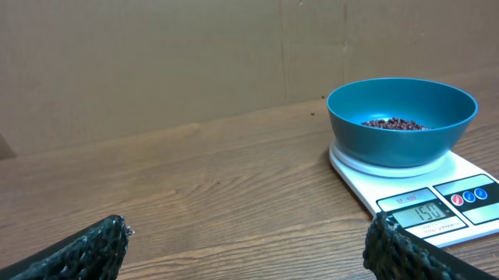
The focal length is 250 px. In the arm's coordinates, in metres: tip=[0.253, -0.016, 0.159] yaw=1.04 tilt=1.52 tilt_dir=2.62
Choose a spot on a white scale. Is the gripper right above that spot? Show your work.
White scale: at (437, 197)
Where the gripper would land: below the image
Offset right in the image ≈ 0.194 m
Offset up in the image ≈ 0.150 m
Image right, in the arm's axes = (cos(yaw), sin(yaw)) = (cos(1.04), sin(1.04)) = (0.506, 0.862)
Image up, in the arm's axes = (-sin(yaw), cos(yaw)) = (-0.862, 0.506)
Move = offset right × image right + offset up × image up = 0.194 × (0.506, 0.862) + 0.150 × (-0.862, 0.506) = (-0.031, 0.243) m
Goal = tip + move = (0.253, -0.016) + (-0.031, 0.243) = (0.222, 0.227) m
Distance to move = √((-0.031)² + 0.243²) = 0.245 m
Lined up (within 0.02 m)? 0.245 ≥ 0.02, so no
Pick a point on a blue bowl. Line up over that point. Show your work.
Blue bowl: at (425, 101)
Where the gripper would land: below the image
Offset right in the image ≈ 0.245 m
Offset up in the image ≈ 0.280 m
Image right, in the arm's axes = (cos(yaw), sin(yaw)) = (cos(1.04), sin(1.04)) = (0.506, 0.862)
Image up, in the arm's axes = (-sin(yaw), cos(yaw)) = (-0.862, 0.506)
Move = offset right × image right + offset up × image up = 0.245 × (0.506, 0.862) + 0.280 × (-0.862, 0.506) = (-0.117, 0.353) m
Goal = tip + move = (0.253, -0.016) + (-0.117, 0.353) = (0.136, 0.337) m
Distance to move = √((-0.117)² + 0.353²) = 0.372 m
Already lined up (within 0.02 m)? 0.372 ≥ 0.02, so no
